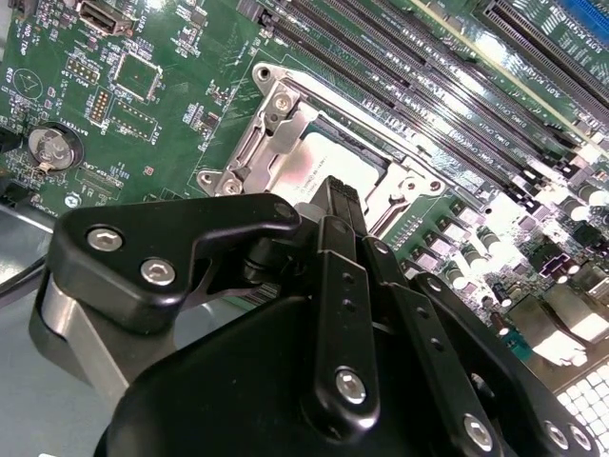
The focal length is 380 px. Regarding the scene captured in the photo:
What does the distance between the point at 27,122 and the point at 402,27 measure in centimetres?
16.9

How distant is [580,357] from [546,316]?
27mm

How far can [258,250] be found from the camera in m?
0.11

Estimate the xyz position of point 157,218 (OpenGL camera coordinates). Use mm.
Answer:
(-34, 2, -86)

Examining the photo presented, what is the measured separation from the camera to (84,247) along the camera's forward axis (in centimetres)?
7.0

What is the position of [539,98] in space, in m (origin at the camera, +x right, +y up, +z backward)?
(0.100, 0.055, -0.159)

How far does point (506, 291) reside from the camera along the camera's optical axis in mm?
208

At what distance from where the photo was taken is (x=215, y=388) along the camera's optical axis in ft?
0.20

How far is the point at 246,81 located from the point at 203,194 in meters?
0.06

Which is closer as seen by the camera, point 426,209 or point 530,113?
point 530,113

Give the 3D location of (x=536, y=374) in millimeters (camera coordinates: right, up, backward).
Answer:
(132, -84, -211)

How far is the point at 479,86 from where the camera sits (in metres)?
0.16

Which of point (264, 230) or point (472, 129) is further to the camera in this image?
point (472, 129)

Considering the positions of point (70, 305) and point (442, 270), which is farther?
point (442, 270)

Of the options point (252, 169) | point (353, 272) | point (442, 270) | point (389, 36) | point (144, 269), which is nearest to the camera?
point (144, 269)

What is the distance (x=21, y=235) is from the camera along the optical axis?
177 millimetres

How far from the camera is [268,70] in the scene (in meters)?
0.16

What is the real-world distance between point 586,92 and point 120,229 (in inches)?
6.93

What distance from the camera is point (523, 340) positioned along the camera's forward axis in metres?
0.22

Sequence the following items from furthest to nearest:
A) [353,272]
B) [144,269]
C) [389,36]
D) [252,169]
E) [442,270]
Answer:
1. [442,270]
2. [252,169]
3. [389,36]
4. [353,272]
5. [144,269]

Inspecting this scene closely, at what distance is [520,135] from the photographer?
0.540 feet

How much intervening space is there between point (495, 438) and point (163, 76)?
16.6cm

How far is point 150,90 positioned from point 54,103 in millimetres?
45
